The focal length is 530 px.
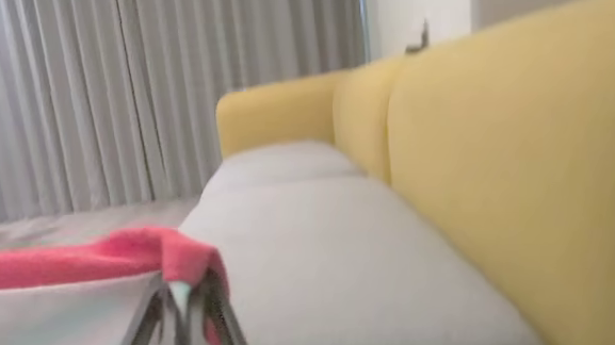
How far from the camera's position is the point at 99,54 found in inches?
141.59

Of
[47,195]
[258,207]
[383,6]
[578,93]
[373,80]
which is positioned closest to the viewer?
[578,93]

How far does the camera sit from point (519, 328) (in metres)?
0.628

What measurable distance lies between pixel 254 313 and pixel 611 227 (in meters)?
0.380

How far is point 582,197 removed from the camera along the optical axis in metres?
0.632

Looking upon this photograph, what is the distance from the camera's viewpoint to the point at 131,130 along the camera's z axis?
3.670 metres

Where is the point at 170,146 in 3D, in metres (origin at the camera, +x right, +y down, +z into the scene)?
(-0.969, -0.198, 3.701)

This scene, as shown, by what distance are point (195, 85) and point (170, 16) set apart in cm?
48.6

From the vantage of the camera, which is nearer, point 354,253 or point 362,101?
point 354,253

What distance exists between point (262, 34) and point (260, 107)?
959 mm

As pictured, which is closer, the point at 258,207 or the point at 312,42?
the point at 258,207

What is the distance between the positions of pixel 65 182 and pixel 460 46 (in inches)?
128.68

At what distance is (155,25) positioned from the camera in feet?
11.830

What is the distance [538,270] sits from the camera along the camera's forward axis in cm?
72.6

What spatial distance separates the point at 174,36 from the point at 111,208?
1.288m

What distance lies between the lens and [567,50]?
0.681 metres

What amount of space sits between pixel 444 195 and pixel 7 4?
358.8 centimetres

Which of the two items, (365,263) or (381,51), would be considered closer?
(365,263)

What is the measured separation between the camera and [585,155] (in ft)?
2.047

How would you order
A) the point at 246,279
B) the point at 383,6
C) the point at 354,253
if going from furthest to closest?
the point at 383,6 > the point at 354,253 > the point at 246,279

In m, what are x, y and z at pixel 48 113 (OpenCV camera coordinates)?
(-1.862, -0.458, 3.607)

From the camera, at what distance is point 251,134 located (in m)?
2.925

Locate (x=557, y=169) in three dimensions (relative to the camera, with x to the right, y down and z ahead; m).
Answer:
(0.275, 0.001, 0.676)
